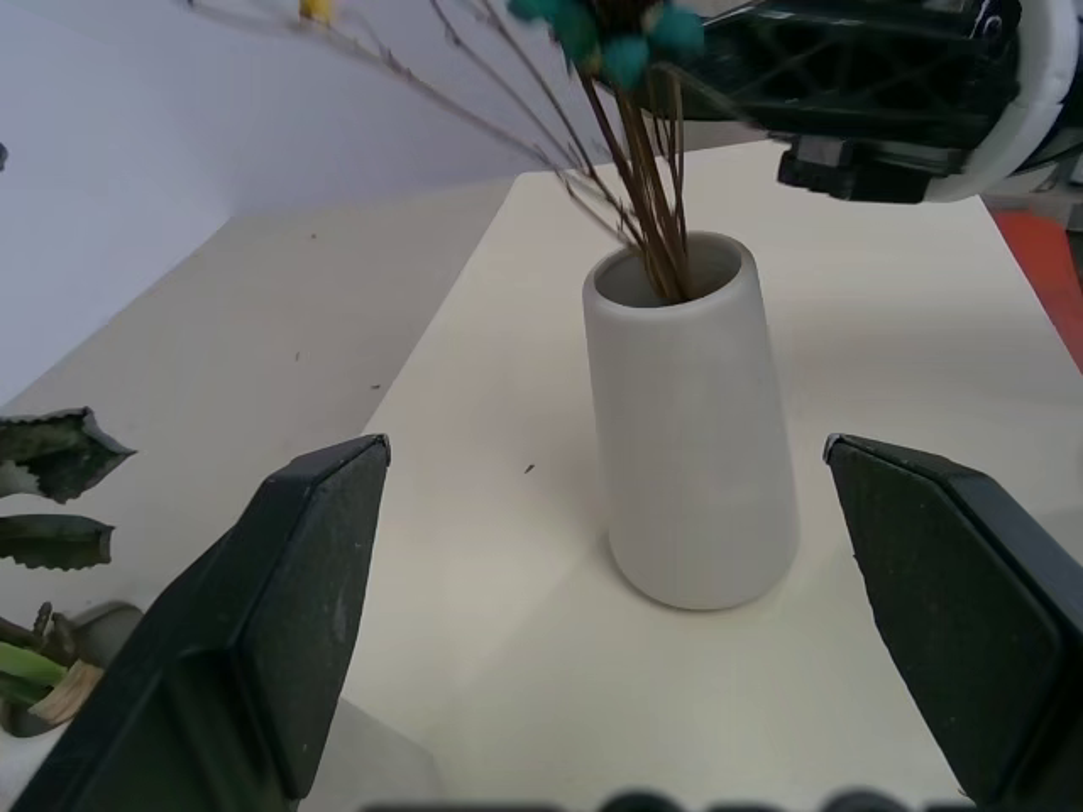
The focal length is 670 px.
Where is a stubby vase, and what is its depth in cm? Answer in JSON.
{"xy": [689, 425], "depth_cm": 21.9}
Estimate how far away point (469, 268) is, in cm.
56.6
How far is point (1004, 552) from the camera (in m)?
0.066
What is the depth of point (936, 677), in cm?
7.6
